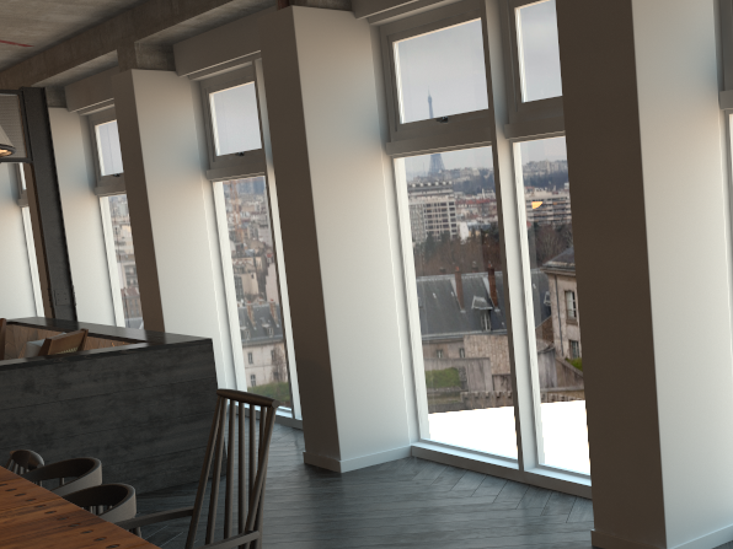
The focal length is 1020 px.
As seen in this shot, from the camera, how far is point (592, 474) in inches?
171

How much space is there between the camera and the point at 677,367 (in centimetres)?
399

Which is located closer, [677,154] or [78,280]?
[677,154]

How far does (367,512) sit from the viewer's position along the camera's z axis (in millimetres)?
5467

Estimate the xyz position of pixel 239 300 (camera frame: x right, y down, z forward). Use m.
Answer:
(-0.93, 0.21, 8.97)

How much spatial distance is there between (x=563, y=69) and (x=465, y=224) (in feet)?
6.13

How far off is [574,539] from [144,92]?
220 inches

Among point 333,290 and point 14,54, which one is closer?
point 333,290

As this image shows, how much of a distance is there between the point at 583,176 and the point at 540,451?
1.96 metres

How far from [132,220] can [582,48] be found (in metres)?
5.71

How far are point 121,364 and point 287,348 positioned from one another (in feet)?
5.52

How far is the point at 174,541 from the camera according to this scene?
5468mm

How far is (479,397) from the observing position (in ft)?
20.0

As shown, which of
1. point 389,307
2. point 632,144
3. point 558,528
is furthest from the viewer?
point 389,307

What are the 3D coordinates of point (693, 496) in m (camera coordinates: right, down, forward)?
(1.27, 0.91, 4.04)

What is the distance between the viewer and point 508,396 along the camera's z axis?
583cm

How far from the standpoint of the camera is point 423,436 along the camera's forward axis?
6696mm

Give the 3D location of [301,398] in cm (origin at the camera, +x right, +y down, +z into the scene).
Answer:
(-37, 76, 681)

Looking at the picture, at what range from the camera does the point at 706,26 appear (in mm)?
4053

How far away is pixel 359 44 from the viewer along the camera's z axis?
21.4 feet

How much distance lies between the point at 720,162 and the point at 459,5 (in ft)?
7.22

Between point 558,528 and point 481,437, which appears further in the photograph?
point 481,437

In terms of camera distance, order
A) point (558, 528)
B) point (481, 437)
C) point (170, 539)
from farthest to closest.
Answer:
point (481, 437) > point (170, 539) > point (558, 528)
